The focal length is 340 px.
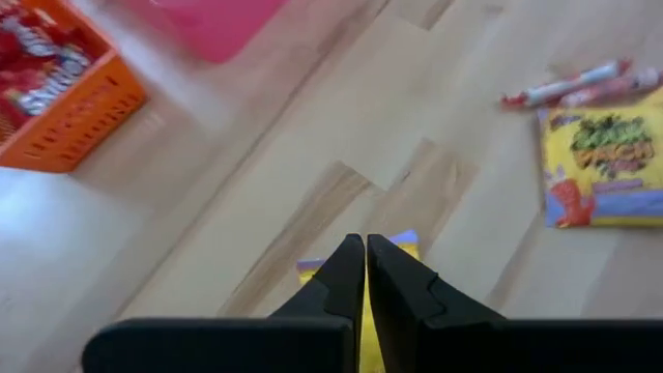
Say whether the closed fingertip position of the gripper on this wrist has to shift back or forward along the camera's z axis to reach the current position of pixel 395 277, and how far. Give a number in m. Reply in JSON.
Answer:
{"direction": "back", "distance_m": 0.035}

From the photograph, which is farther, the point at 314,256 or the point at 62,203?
the point at 62,203

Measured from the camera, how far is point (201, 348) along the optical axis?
0.117 ft

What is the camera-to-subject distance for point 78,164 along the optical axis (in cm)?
25.8

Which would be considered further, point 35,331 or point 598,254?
point 35,331

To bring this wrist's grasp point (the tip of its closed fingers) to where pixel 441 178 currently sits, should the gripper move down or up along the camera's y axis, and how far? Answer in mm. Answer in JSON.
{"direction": "up", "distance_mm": 26}

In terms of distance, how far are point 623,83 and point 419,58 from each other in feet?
0.442

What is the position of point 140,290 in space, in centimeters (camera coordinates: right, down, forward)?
(-13.1, 6.8, 22.5)

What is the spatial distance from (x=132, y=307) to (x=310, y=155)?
0.157 m

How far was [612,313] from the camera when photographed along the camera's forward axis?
7.55 inches

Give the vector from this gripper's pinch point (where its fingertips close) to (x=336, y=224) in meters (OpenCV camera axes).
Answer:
(-0.009, 0.004, 0.115)

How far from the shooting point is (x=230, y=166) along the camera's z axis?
245 millimetres

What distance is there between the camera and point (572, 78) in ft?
0.744

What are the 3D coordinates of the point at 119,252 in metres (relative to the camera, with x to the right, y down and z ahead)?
(-0.151, 0.044, 0.234)

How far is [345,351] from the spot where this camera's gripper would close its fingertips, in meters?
0.073

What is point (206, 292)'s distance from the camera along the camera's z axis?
220mm

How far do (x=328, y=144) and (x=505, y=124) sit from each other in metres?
0.123

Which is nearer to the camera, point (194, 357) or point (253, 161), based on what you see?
point (194, 357)

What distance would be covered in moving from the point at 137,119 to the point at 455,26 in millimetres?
261

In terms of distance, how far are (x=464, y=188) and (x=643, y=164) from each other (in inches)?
3.88

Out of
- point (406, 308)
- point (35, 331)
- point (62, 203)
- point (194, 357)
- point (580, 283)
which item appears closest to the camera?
point (194, 357)

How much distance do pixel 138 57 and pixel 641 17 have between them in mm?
394

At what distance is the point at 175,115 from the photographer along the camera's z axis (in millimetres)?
262

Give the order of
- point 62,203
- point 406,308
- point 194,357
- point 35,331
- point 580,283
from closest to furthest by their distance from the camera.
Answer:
1. point 194,357
2. point 406,308
3. point 580,283
4. point 35,331
5. point 62,203

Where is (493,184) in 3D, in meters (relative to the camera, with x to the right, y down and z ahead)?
(0.105, -0.003, 0.220)

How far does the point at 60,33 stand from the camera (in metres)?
0.257

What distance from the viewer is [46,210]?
24.9cm
